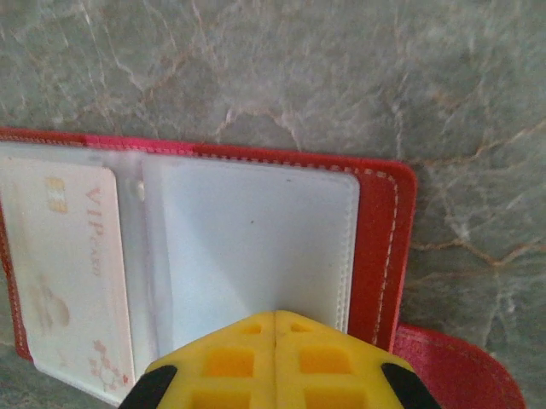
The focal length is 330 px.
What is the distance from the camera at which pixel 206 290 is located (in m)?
0.10

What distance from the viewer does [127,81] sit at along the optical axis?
0.330 feet

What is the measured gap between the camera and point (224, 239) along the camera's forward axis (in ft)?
0.32

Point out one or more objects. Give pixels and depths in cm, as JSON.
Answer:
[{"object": "pale card", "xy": [68, 256], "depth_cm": 12.2}]

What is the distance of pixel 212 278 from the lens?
101 millimetres

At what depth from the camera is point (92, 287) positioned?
0.396ft

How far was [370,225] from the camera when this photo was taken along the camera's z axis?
0.08 m

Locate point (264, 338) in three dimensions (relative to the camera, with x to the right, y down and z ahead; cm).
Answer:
(-0.3, 3.1, 7.4)

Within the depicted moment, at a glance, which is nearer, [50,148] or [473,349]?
[473,349]

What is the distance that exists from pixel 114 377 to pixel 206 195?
0.09 metres

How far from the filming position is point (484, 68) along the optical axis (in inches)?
2.58

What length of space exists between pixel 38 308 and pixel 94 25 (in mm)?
114

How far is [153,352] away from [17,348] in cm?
9.9

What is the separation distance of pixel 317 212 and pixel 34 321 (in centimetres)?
13.7

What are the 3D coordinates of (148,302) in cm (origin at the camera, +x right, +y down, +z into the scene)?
(-4.4, 3.5, 11.4)

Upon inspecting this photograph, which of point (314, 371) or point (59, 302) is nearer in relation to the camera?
point (314, 371)

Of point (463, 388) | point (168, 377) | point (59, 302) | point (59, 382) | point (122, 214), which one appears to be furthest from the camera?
point (59, 382)

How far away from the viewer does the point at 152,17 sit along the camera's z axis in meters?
0.09
